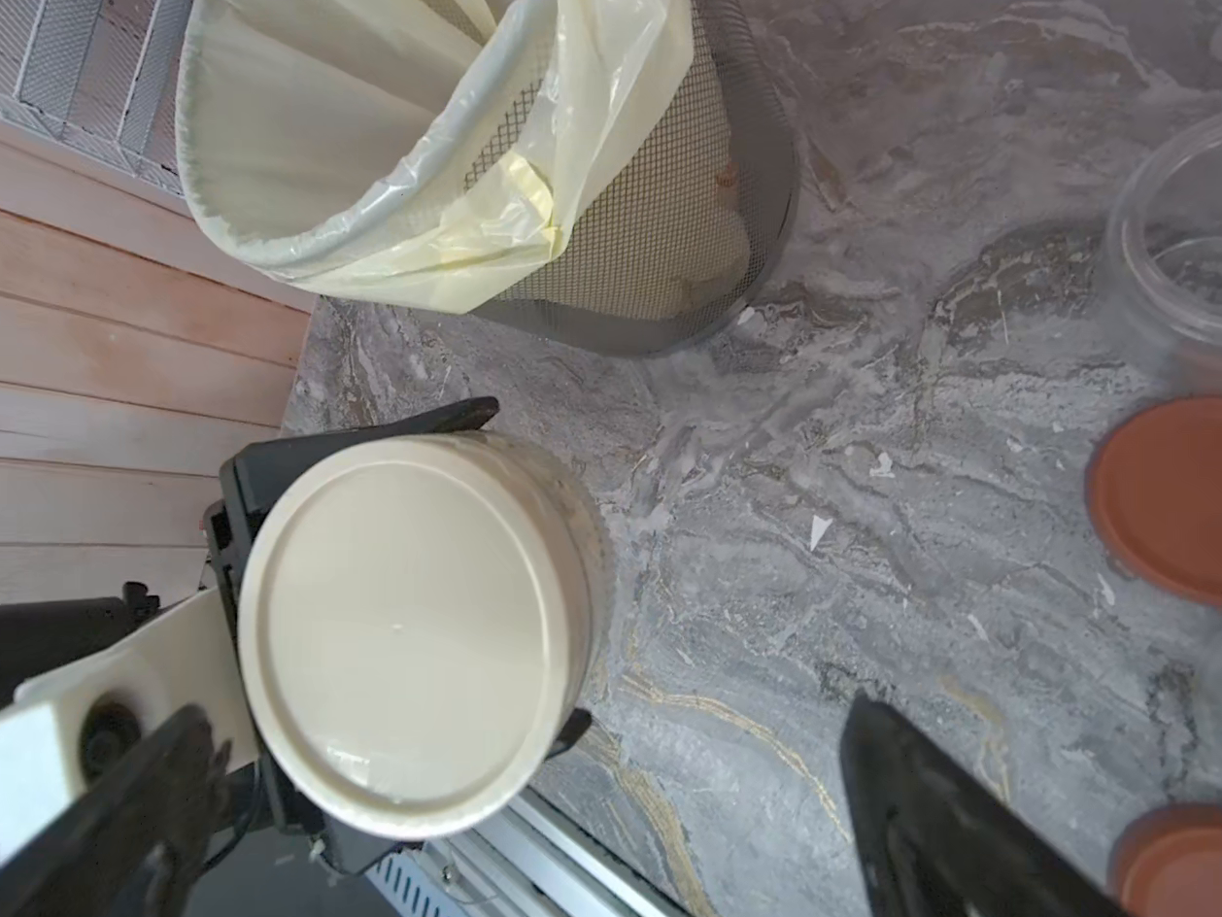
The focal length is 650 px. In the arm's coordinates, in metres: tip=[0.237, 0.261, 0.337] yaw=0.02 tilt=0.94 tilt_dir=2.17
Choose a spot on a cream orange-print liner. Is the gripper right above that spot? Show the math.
Cream orange-print liner: at (291, 253)
Where the gripper would land: (914, 624)
Offset right in the picture ≈ -0.141 m
Offset up in the picture ≈ 0.128 m
Picture right, in the arm's axes = (cos(yaw), sin(yaw)) = (cos(0.02), sin(0.02)) = (1.000, 0.020)
Picture up, in the arm's axes = (-sin(yaw), cos(yaw)) = (-0.020, 1.000)
Move = offset right × picture right + offset up × picture up = -0.141 × (1.000, 0.020) + 0.128 × (-0.020, 1.000) = (-0.144, 0.125) m
New position = tip + move = (0.237, 0.261) + (-0.144, 0.125) = (0.093, 0.386) m
Distance to move = √((-0.144)² + 0.125²) = 0.191 m
Lined up (within 0.02 m)? 0.191 ≥ 0.02, so no
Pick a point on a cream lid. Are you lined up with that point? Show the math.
Cream lid: at (401, 644)
Where the gripper would land: (914, 624)
Offset right in the picture ≈ -0.053 m
Offset up in the picture ≈ 0.009 m (as if seen from straight overhead; perspective puts the point's pixel below the landing spot)
Picture right, in the arm's axes = (cos(yaw), sin(yaw)) = (cos(0.02), sin(0.02)) = (1.000, 0.020)
Picture up, in the arm's axes = (-sin(yaw), cos(yaw)) = (-0.020, 1.000)
Move = offset right × picture right + offset up × picture up = -0.053 × (1.000, 0.020) + 0.009 × (-0.020, 1.000) = (-0.053, 0.008) m
New position = tip + move = (0.237, 0.261) + (-0.053, 0.008) = (0.184, 0.269) m
Distance to move = √((-0.053)² + 0.008²) = 0.054 m
Lined up (within 0.02 m)? 0.054 ≥ 0.02, so no
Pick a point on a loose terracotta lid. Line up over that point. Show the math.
Loose terracotta lid: at (1219, 878)
Where the gripper would land: (914, 624)
Offset right in the picture ≈ 0.096 m
Offset up in the picture ≈ -0.082 m
Picture right, in the arm's axes = (cos(yaw), sin(yaw)) = (cos(0.02), sin(0.02)) = (1.000, 0.020)
Picture up, in the arm's axes = (-sin(yaw), cos(yaw)) = (-0.020, 1.000)
Move = offset right × picture right + offset up × picture up = 0.096 × (1.000, 0.020) + (-0.082) × (-0.020, 1.000) = (0.098, -0.080) m
New position = tip + move = (0.237, 0.261) + (0.098, -0.080) = (0.335, 0.181) m
Distance to move = √(0.098² + (-0.080)²) = 0.127 m
Already lined up (within 0.02 m)? 0.127 ≥ 0.02, so no
